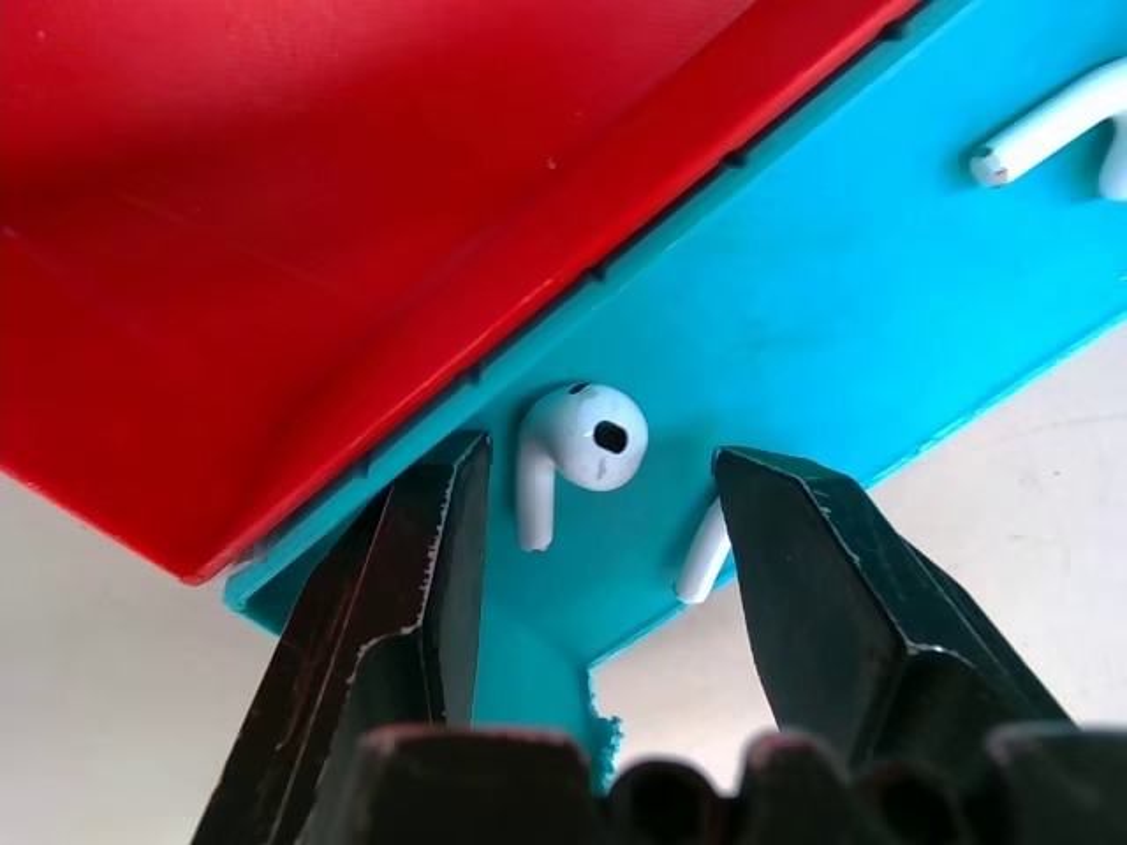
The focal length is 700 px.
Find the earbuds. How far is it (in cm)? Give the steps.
Pixel: (581, 440)
Edge pixels: (529, 414), (591, 491)
Size in the image = sqrt((591 - 529)^2 + (491 - 414)^2) = 99 px
Actual size: about 1.4 cm
Depth = focal length * actual size / size in the image = 700 * 1.4 / 99 = 9.9 cm
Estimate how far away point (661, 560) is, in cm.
11.9
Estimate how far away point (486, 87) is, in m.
0.086
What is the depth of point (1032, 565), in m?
0.130
